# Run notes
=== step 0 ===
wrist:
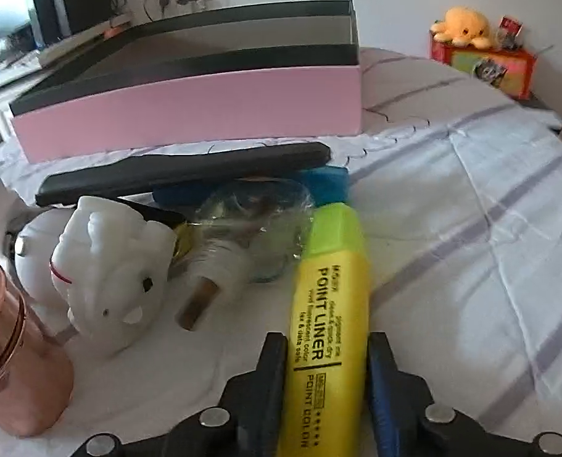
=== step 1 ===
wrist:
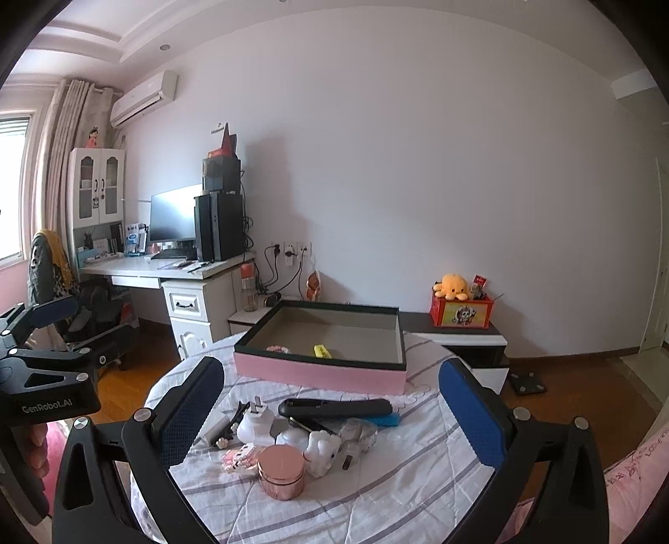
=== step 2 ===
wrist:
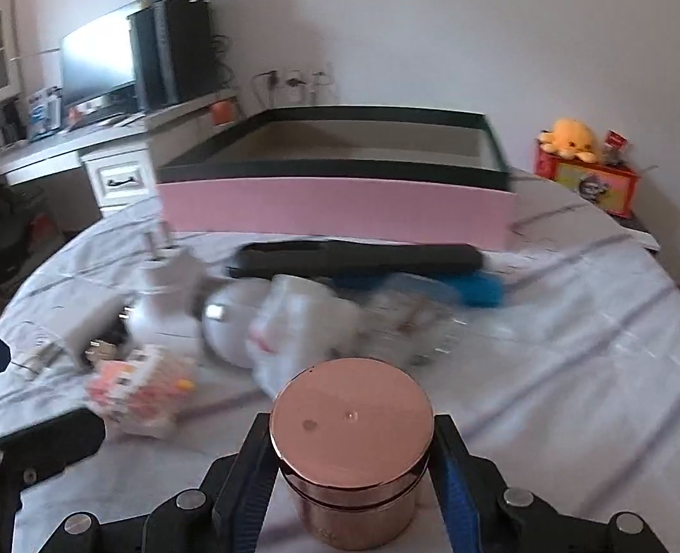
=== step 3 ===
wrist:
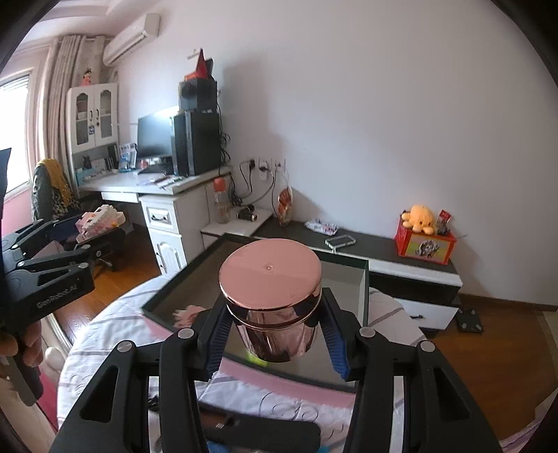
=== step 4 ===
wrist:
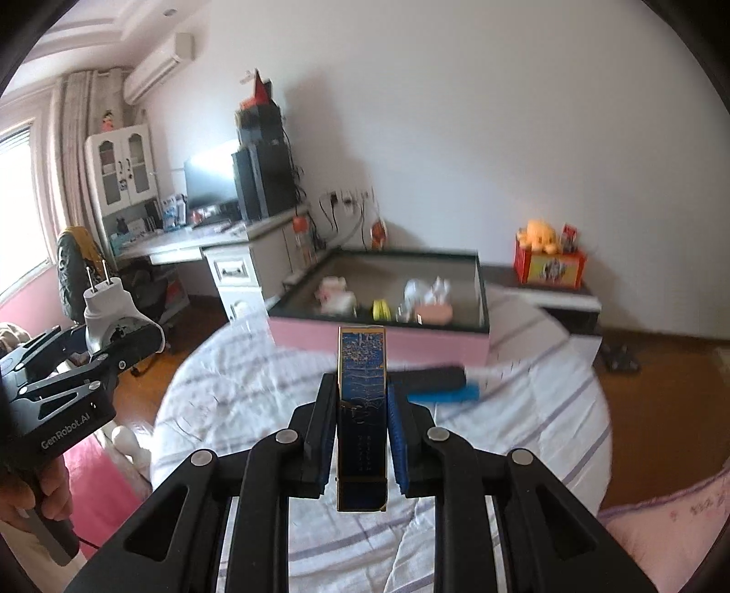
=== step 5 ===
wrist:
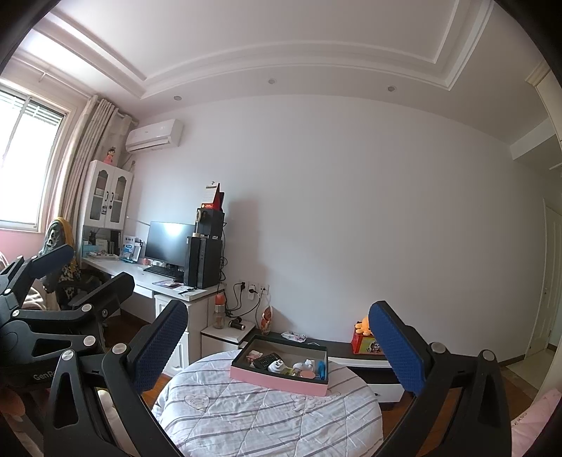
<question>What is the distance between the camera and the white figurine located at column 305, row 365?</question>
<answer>That's 58.3 centimetres.</answer>
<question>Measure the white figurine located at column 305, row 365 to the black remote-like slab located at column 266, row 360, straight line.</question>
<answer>Approximately 12.0 centimetres.</answer>
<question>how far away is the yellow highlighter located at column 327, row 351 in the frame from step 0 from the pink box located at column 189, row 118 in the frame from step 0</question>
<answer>I'd say 18.8 centimetres.</answer>
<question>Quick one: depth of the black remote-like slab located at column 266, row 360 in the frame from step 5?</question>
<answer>About 60.2 centimetres from the camera.</answer>
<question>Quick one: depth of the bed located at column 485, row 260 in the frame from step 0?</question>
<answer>13.7 centimetres.</answer>
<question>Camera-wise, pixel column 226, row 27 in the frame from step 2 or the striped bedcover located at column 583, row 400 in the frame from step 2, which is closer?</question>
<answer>Should be the striped bedcover located at column 583, row 400 in the frame from step 2.</answer>
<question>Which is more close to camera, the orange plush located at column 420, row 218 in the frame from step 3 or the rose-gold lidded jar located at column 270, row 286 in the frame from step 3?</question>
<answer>The rose-gold lidded jar is the nearer one.</answer>
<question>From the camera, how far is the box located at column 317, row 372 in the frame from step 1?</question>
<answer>37.8 centimetres from the camera.</answer>
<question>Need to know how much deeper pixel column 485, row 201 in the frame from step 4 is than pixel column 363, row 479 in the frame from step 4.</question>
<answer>Estimated 107.3 centimetres.</answer>
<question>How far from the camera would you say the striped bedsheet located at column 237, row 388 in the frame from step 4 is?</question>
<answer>About 31.0 centimetres from the camera.</answer>
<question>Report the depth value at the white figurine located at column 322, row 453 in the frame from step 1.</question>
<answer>About 22.7 centimetres.</answer>
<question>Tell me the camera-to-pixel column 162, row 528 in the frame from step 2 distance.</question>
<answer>Its depth is about 5.8 centimetres.</answer>
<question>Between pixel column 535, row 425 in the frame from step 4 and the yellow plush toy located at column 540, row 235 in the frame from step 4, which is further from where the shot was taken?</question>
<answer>The yellow plush toy located at column 540, row 235 in the frame from step 4 is farther.</answer>
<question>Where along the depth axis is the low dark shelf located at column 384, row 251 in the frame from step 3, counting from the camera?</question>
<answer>The camera is 104.4 centimetres from the low dark shelf located at column 384, row 251 in the frame from step 3.</answer>
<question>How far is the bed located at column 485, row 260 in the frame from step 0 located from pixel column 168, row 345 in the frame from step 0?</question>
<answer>Somewhere around 12.6 centimetres.</answer>
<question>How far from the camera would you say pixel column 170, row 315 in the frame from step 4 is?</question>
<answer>It's 202.5 centimetres away.</answer>
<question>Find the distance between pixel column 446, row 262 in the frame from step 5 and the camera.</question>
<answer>140.0 centimetres or so.</answer>
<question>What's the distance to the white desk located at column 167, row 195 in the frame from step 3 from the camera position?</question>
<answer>It's 97.1 centimetres away.</answer>
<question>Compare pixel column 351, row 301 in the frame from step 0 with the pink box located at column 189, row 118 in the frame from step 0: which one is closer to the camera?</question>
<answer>Pixel column 351, row 301 in the frame from step 0 is closer to the camera.</answer>
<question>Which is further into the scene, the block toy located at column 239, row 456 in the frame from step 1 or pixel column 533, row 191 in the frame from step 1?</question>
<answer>Probably pixel column 533, row 191 in the frame from step 1.</answer>
